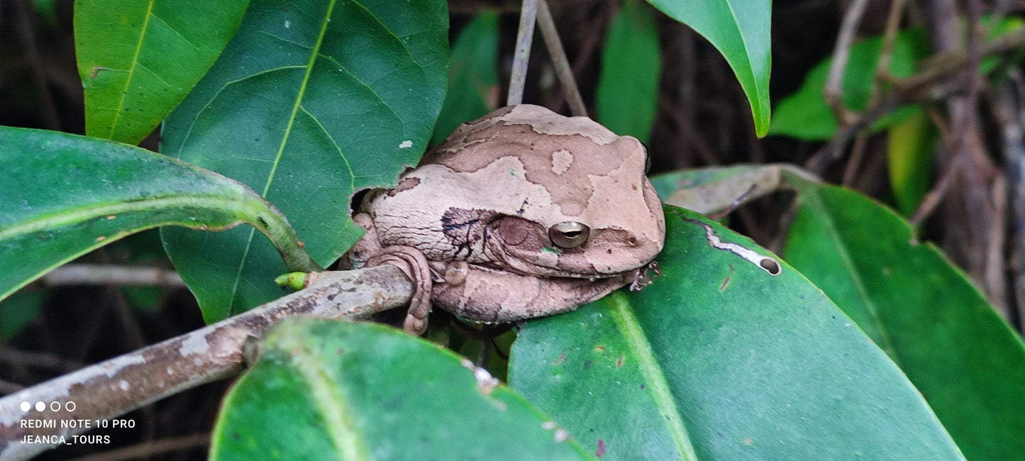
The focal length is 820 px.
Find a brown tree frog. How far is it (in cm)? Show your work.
Location: (515, 218)
Opposite edges: (352, 252), (653, 193)
Span in the image = sqrt((653 - 352)**2 + (252 - 193)**2) = 307 px
Physical span ~ 6.5 cm
Distance from the camera = focal length * physical span / span in the image = 820 * 6.5 / 307 = 17.4 cm
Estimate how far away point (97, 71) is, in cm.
14.9
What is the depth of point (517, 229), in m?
0.175
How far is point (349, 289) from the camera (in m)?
0.145
